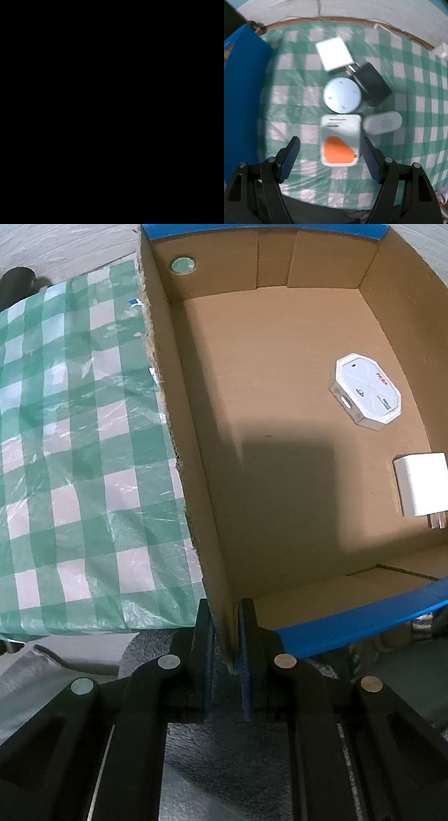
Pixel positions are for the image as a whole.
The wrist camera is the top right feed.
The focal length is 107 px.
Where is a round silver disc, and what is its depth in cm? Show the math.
Position in the image: (342, 95)
Endpoints: (325, 86), (359, 104)
Span in pixels = √((359 − 325)² + (104 − 86)²) = 38 px
Real span ≈ 6.0 cm
Depth = focal length × real span ÷ span in pixels = 107 × 6.0 ÷ 38 = 16.9 cm
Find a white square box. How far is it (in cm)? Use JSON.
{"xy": [335, 54], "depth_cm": 16.3}
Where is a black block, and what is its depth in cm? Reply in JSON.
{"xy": [372, 83], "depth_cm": 14.8}
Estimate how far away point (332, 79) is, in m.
0.19
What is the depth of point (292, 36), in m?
0.19
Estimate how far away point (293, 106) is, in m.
0.19
